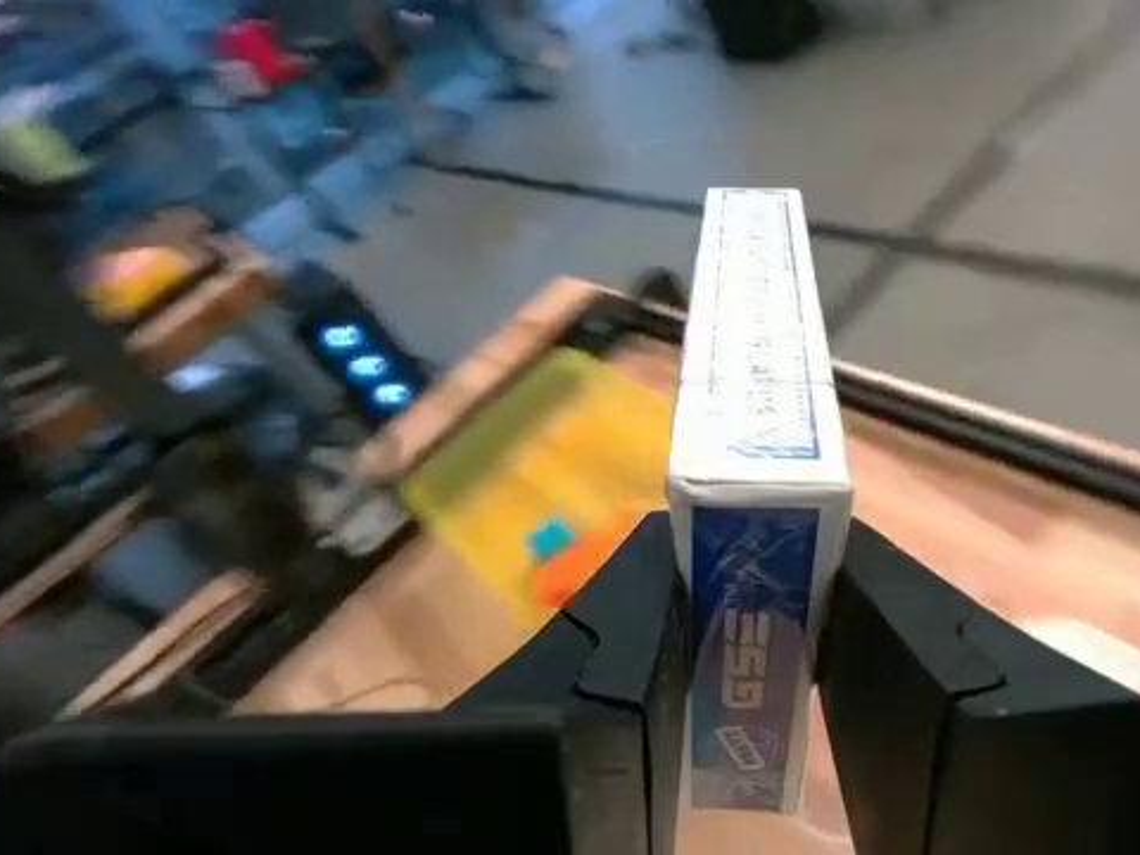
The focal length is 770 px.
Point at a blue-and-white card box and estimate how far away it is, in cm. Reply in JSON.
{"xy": [751, 407], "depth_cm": 8.5}
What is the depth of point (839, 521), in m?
0.077
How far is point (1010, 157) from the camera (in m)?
2.315
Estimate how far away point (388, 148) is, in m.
4.224
